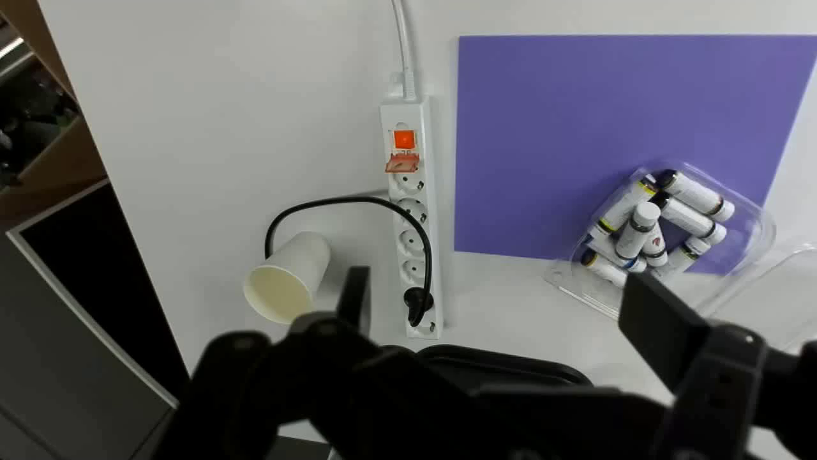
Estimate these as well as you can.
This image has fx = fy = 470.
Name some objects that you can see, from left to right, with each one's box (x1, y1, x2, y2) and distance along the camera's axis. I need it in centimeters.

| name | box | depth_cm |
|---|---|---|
| white paper cup | [243, 232, 330, 324] | 60.8 |
| black power cable | [264, 196, 432, 327] | 58.2 |
| white power strip | [380, 98, 444, 339] | 51.2 |
| purple paper sheet | [454, 36, 817, 259] | 51.0 |
| clear plastic container | [544, 162, 776, 319] | 51.4 |
| small white bottle | [580, 249, 627, 288] | 54.8 |
| small white bottle | [588, 174, 657, 240] | 49.0 |
| small white bottle | [615, 202, 661, 260] | 46.3 |
| small white bottle | [641, 222, 668, 267] | 52.0 |
| small white bottle | [651, 236, 711, 280] | 52.5 |
| small white bottle | [652, 192, 727, 245] | 49.6 |
| small white bottle | [658, 170, 735, 222] | 48.5 |

